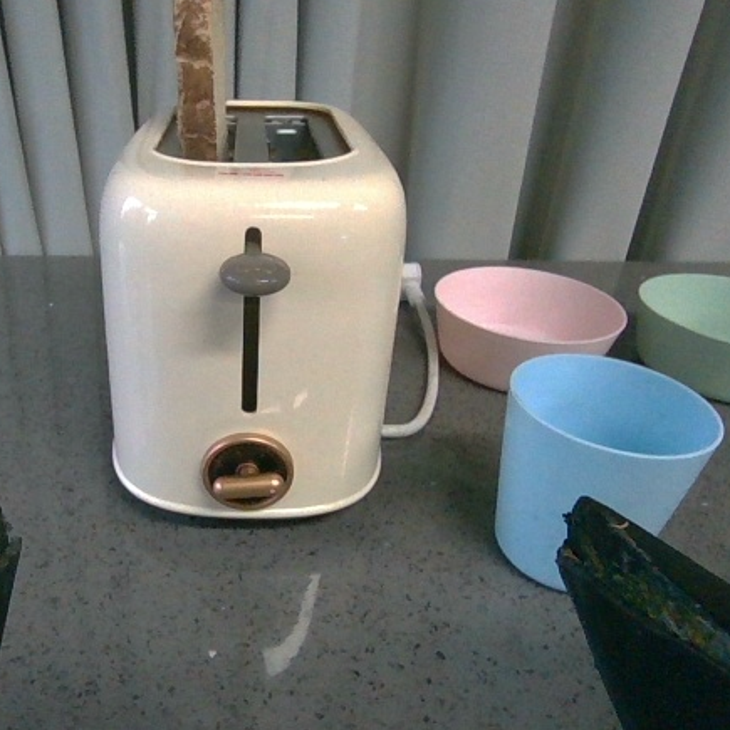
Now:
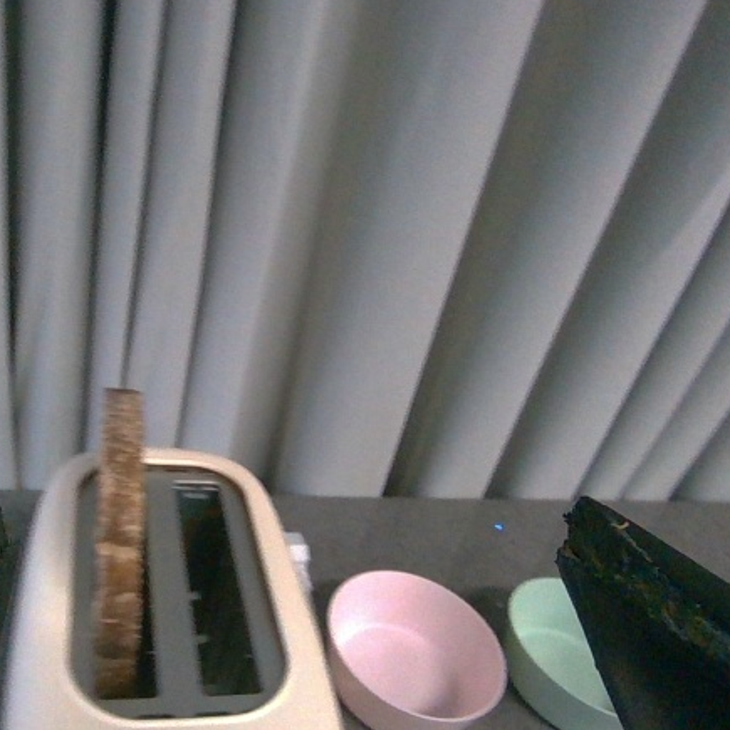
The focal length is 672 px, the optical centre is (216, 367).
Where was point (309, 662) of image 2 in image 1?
[372, 151]
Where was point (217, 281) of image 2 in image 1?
[312, 2]
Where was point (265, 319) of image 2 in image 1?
[367, 52]
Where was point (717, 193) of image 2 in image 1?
out of view
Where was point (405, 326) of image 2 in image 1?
[512, 36]
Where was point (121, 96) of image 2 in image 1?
out of view
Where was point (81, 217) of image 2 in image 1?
out of view
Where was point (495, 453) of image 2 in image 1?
[636, 196]
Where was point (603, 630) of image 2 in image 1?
on the gripper
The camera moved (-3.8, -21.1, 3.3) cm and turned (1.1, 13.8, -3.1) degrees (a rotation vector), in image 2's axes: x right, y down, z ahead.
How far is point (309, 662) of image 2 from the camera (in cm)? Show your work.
Same point in image 1: (372, 151)
Lens distortion: small
Corrected for the turn = (372, 151) rotated by (-1.1, -13.8, 3.1) degrees = (218, 175)
Disparity in y = 175 − 662 = -487 px
Pixels from centre = 175 − 367 = -192 px
Depth = (focal length × move down − pixels from centre × move ahead) ÷ disparity = (672 × (-21.1) − (-192) × 3.3) ÷ (-487) = (-14179.2 − (-633.6)) ÷ (-487) = -13545.6 ÷ (-487) = 27.8 cm
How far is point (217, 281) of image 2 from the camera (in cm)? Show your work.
Same point in image 1: (312, 2)
Lens distortion: small
Corrected for the turn = (312, 2) rotated by (-1.1, -13.8, 3.1) degrees = (168, 23)
Disparity in y = 23 − 281 = -258 px
Pixels from centre = 23 − 367 = -344 px
Depth = (focal length × move down − pixels from centre × move ahead) ÷ disparity = (672 × (-21.1) − (-344) × 3.3) ÷ (-258) = (-14179.2 − (-1135.2)) ÷ (-258) = -13044 ÷ (-258) = 50.6 cm
